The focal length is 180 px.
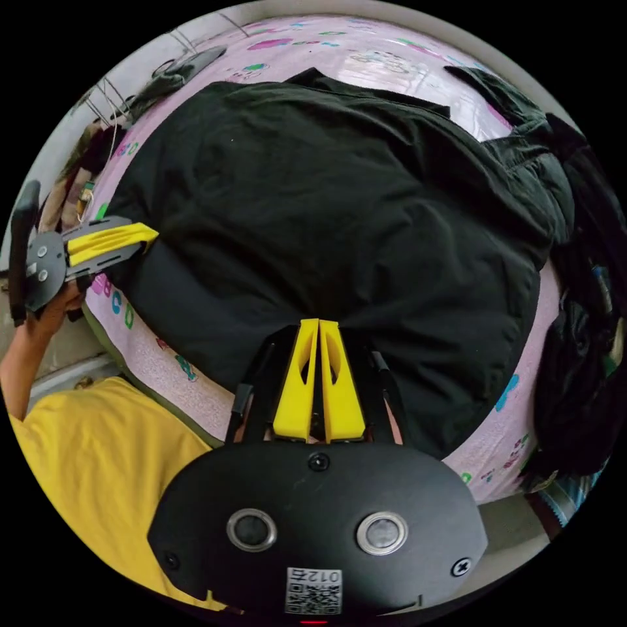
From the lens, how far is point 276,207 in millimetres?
182

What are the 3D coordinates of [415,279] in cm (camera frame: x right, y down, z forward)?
(10.4, -4.3, 17.1)

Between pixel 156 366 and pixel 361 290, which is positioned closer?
pixel 361 290

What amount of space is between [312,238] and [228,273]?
10.9cm

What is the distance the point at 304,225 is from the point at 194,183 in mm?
175

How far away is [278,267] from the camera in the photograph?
19.2 cm

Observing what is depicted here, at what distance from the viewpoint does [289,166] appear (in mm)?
175

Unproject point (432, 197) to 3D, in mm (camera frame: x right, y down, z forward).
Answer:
(135, -140, 155)

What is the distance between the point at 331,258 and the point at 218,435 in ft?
1.156

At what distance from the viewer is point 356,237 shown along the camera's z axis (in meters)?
0.178

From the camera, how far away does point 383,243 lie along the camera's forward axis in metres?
0.174

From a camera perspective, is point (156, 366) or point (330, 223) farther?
point (156, 366)

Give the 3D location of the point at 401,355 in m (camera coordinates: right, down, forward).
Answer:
(0.093, 0.038, 0.179)

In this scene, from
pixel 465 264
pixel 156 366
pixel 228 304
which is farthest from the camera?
pixel 156 366

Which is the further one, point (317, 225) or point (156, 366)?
point (156, 366)

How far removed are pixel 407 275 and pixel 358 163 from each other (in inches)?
5.68

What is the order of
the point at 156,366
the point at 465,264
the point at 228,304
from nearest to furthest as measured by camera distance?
the point at 465,264
the point at 228,304
the point at 156,366

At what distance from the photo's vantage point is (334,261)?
0.605 feet

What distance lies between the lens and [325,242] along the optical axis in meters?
0.182

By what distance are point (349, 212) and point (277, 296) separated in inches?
4.77

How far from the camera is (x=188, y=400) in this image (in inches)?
10.58

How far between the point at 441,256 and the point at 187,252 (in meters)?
0.307

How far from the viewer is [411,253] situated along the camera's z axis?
0.167 meters
